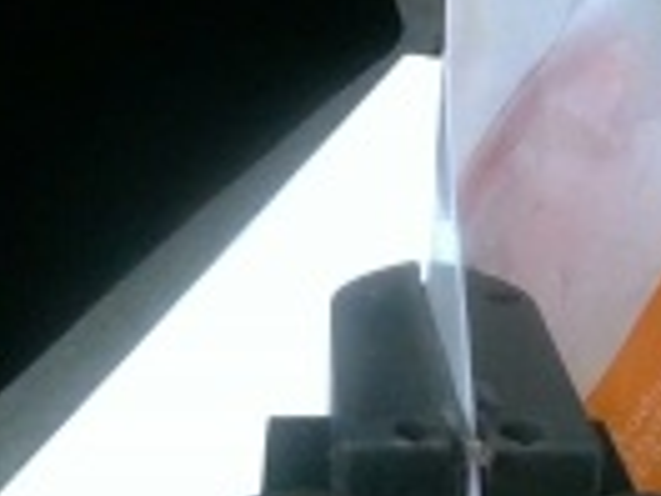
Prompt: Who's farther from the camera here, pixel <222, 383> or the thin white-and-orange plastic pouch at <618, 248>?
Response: pixel <222, 383>

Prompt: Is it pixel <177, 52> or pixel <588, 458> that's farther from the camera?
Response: pixel <177, 52>

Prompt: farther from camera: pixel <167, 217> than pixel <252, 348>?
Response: yes

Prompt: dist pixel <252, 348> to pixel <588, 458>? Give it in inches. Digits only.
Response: 17.0

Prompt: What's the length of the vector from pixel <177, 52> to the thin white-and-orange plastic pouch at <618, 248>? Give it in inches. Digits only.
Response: 49.6

